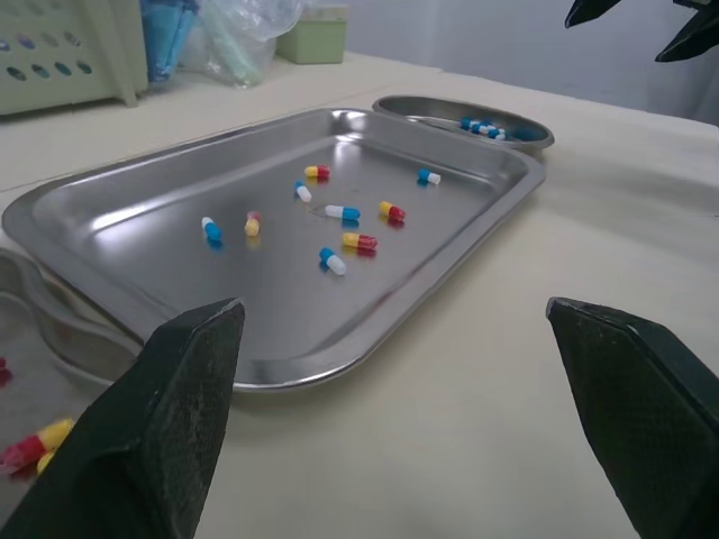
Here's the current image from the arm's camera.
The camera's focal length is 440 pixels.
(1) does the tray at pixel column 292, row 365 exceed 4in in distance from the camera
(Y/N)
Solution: Y.
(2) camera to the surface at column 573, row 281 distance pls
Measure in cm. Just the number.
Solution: 24.3
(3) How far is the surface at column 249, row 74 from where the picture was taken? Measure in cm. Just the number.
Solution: 54.4
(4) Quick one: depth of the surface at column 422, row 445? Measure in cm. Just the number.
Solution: 14.9
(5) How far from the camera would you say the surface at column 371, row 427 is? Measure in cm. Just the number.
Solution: 15.3
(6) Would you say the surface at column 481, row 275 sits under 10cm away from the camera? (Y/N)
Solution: N.
